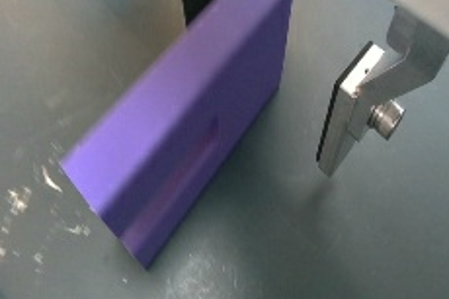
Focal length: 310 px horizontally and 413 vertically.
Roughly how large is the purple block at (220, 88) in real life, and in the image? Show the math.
Actual size ≈ 9.7 cm
Opposite edges: (102, 216), (288, 15)
Size in the image = sqrt((288 - 102)^2 + (216 - 15)^2) = 274 px
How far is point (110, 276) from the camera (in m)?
0.130
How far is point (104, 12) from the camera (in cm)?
19.1
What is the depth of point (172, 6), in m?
0.194
